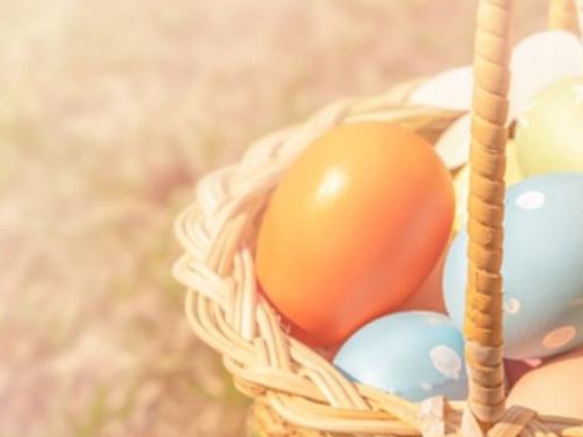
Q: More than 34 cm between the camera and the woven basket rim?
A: yes
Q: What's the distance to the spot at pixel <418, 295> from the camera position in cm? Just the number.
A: 59.9
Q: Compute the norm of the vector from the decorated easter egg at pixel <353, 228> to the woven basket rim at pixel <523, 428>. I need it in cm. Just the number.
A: 11.0
